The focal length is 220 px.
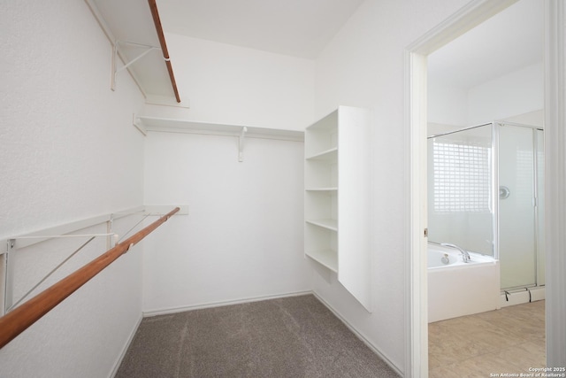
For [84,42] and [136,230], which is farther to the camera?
[136,230]

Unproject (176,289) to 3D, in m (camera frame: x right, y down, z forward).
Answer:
(-1.04, 0.98, 2.19)

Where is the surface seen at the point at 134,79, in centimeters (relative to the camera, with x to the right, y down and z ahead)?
(-116, -86, 176)

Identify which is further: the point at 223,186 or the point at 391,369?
the point at 223,186

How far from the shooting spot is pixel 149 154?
2129 mm

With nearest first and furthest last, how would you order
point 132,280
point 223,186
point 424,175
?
1. point 424,175
2. point 132,280
3. point 223,186

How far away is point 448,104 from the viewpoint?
9.84 feet

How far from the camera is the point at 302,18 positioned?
1986 mm

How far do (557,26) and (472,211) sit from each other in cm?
239

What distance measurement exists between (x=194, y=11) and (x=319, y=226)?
2.18 m

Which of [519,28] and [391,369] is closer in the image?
[391,369]

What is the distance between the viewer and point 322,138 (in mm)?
2295

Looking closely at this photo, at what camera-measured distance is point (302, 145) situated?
2.58 m

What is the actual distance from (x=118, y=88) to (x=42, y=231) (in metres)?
1.09

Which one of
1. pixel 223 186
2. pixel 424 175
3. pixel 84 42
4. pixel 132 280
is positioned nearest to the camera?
pixel 84 42

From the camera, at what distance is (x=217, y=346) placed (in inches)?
66.6

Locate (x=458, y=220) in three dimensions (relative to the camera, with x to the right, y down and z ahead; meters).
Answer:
(2.17, 0.39, 2.77)

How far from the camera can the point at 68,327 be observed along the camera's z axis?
38.0 inches

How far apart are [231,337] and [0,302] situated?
4.87 ft

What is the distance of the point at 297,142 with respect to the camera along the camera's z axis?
8.41ft

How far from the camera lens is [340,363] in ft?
5.05

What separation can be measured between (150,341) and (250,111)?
2.22 m

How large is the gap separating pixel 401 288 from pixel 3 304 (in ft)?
5.84
